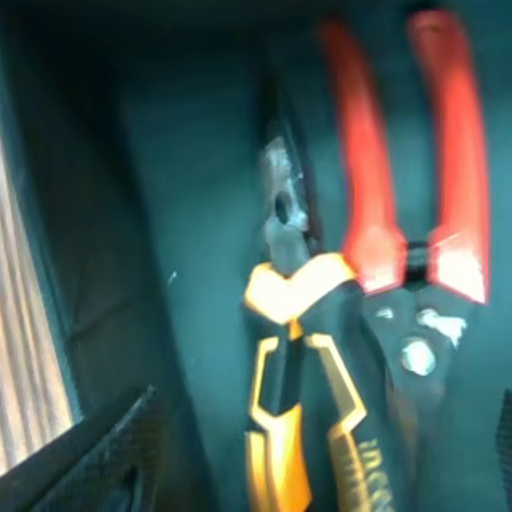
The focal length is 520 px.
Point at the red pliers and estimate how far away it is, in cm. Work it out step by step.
Position in the image: (424, 278)
Endpoints: (344, 255), (488, 239)
Size in pixels = √((488 − 344)² + (255 − 239)²) = 145 px
Physical size ≈ 4.8 cm
Distance = focal length × physical size ÷ size in pixels = 520 × 4.8 ÷ 145 = 17.2 cm
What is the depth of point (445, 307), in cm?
17.6
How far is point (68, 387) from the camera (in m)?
0.108
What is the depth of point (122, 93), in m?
0.180
